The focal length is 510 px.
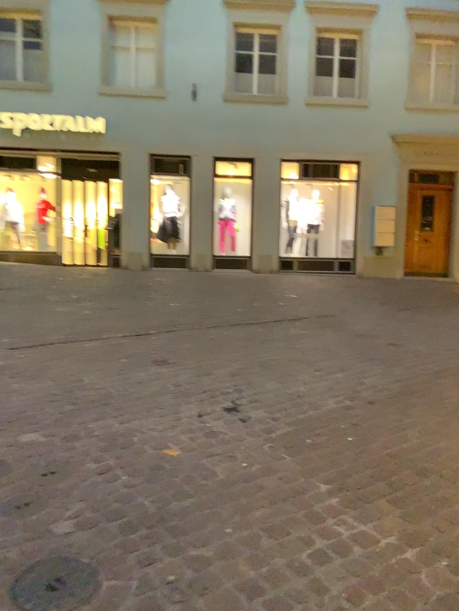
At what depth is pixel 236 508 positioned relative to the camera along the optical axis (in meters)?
2.21

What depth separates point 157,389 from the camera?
12.1 feet

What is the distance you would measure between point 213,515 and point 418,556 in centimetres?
82

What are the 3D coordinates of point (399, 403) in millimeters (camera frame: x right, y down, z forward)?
(1197, 735, 3553)

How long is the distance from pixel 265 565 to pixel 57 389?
85.4 inches

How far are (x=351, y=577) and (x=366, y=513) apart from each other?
436mm

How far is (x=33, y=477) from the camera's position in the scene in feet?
7.76

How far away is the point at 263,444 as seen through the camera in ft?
9.43

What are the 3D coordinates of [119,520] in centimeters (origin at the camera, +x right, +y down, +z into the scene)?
(-45, 91, 207)

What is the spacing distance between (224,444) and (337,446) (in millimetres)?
637

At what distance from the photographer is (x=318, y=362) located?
4.58 m

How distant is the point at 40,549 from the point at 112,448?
843 millimetres

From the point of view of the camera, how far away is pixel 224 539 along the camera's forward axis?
6.49ft

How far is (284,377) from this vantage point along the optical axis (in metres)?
4.13

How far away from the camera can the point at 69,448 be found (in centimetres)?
266

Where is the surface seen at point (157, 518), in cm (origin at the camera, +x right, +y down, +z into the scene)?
(-29, 91, 211)

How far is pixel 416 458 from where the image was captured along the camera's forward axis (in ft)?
8.98
